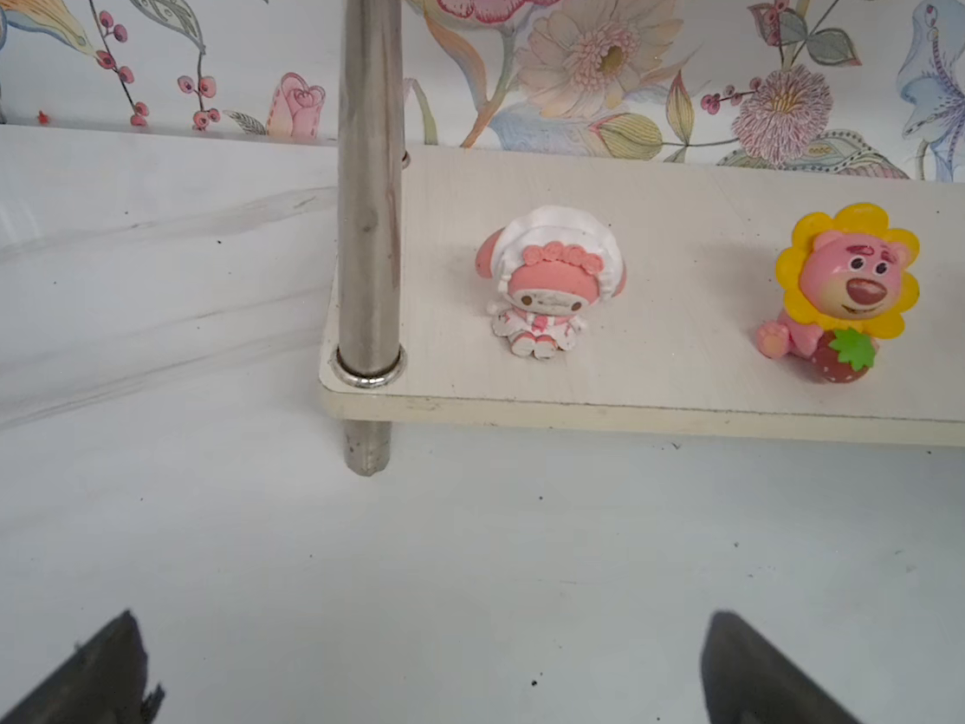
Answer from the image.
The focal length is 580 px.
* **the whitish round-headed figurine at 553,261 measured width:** 60mm
